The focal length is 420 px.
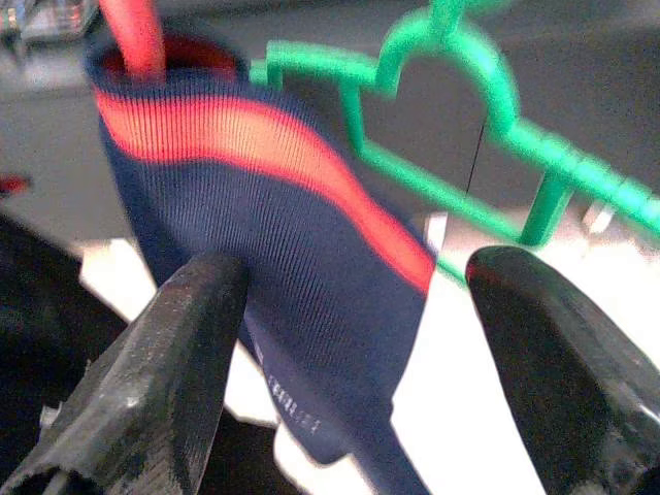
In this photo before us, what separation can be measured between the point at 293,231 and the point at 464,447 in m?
0.759

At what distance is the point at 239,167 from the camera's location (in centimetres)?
9.8

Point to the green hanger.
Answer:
(454,62)

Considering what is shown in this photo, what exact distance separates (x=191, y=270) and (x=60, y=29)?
0.656 metres

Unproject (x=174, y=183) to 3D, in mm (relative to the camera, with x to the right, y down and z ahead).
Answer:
(-38, -15, 100)

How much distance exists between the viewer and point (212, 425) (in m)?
0.076

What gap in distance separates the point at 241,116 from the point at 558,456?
3.69 inches

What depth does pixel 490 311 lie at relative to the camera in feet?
0.308

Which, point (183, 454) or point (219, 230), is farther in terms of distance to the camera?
point (219, 230)

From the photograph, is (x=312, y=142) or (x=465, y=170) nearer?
(x=312, y=142)

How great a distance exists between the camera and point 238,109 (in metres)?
0.099

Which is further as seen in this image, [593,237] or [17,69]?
[593,237]

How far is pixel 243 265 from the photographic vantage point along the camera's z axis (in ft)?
0.306

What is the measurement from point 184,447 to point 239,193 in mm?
55

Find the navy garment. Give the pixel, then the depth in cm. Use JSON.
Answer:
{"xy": [279, 237], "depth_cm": 10.1}

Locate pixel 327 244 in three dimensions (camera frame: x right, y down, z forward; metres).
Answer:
(-0.002, 0.000, 0.111)

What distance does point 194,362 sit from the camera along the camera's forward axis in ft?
0.209

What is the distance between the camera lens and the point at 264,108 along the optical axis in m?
0.100

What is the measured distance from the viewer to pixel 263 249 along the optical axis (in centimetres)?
10.0
